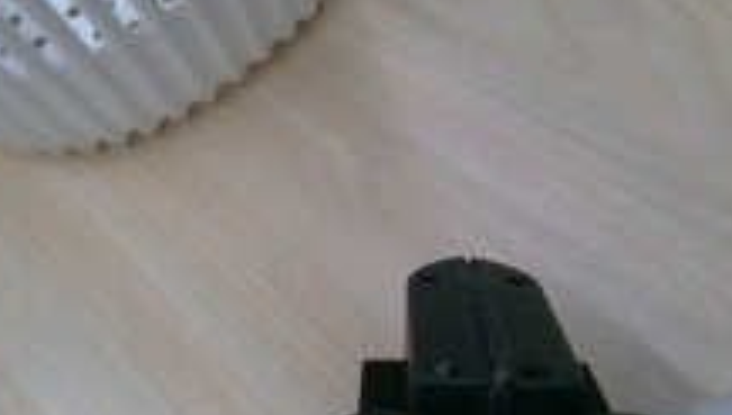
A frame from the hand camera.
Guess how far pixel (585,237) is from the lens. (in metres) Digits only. 0.137
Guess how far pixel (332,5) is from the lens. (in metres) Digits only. 0.176
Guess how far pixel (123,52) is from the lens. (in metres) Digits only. 0.141
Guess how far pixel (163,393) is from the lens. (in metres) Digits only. 0.140
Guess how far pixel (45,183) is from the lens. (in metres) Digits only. 0.169
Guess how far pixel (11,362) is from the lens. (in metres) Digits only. 0.150
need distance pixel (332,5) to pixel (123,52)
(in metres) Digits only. 0.055
